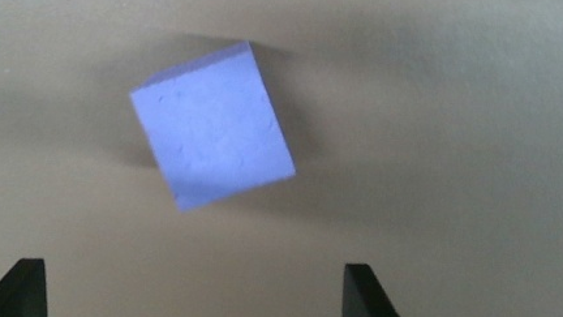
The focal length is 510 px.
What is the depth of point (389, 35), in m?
0.28
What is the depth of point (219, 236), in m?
0.31
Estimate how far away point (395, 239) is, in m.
0.31
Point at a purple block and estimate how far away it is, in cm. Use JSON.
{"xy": [206, 115], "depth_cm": 23.3}
